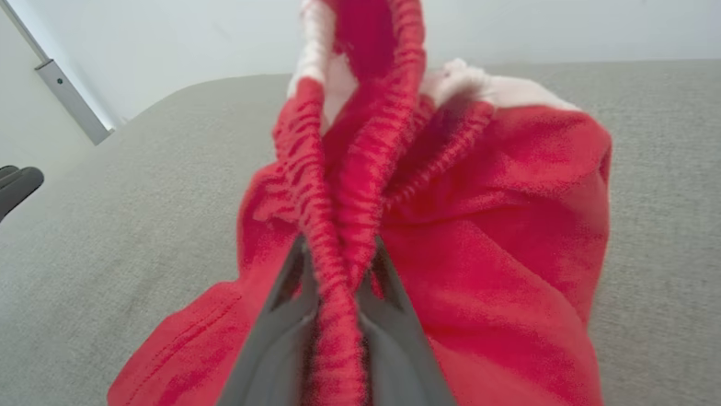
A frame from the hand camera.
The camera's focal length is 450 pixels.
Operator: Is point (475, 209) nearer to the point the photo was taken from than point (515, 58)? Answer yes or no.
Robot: Yes
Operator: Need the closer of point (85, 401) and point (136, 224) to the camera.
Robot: point (85, 401)
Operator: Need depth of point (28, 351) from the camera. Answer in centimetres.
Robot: 31
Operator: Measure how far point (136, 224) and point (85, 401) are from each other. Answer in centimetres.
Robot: 17
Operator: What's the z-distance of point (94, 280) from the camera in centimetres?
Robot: 34
